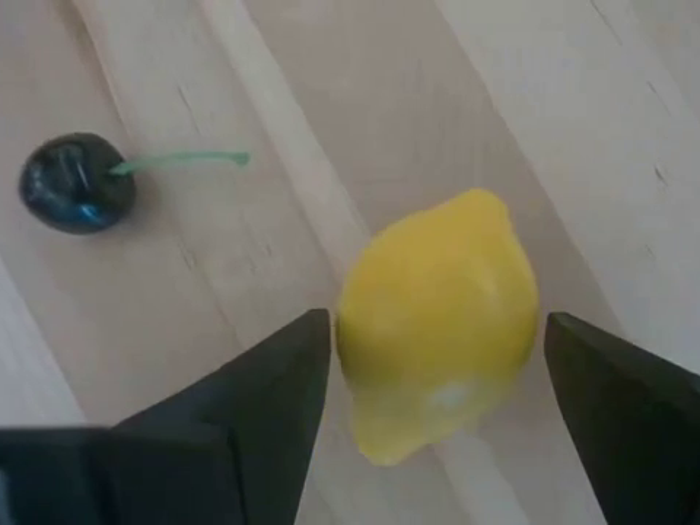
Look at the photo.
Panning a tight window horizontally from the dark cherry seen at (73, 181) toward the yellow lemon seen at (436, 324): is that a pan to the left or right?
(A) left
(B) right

(B)

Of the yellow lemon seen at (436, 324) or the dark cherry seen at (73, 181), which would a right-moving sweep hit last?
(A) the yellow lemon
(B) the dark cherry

(A)

